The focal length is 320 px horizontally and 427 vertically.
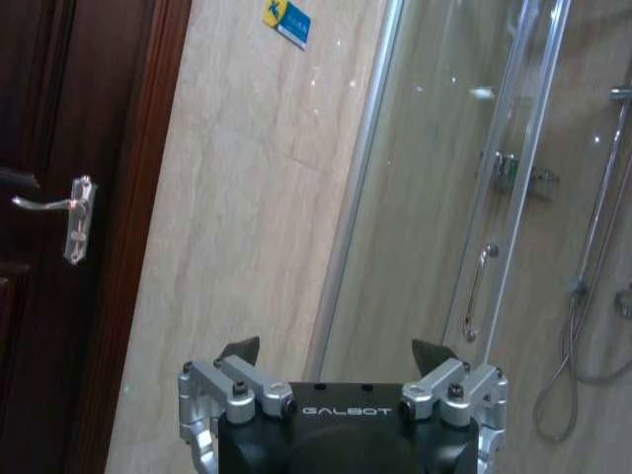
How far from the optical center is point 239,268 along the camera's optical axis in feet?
2.604

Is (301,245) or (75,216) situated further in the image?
(301,245)

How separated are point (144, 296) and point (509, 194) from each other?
77.5 centimetres

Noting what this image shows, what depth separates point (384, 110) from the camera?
920 mm

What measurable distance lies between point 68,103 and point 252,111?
1.200 feet

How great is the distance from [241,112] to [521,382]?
1.222 m

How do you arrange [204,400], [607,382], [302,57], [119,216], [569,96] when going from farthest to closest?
[569,96], [607,382], [302,57], [119,216], [204,400]

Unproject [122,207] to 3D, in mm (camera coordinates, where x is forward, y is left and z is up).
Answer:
(628, 387, 46)

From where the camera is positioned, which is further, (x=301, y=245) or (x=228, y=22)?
(x=301, y=245)

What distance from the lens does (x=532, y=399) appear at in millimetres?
1164

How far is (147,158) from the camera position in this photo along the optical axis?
0.636 m

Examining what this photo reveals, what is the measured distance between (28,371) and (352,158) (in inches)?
33.31

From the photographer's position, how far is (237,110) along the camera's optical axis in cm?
74.0

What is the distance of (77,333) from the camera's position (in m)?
0.697

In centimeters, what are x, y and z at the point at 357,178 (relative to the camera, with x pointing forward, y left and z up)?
(92.2, -10.9, 13.1)

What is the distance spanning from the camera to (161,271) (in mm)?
697

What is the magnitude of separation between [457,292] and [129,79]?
2.538 ft

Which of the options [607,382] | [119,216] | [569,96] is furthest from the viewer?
[569,96]

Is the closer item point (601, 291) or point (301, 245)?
point (301, 245)

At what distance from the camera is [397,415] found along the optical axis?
0.127m

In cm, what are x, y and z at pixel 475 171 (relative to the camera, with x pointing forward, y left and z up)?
(68.3, -33.2, 10.8)

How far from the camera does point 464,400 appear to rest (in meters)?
0.127

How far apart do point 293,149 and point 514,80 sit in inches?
19.88
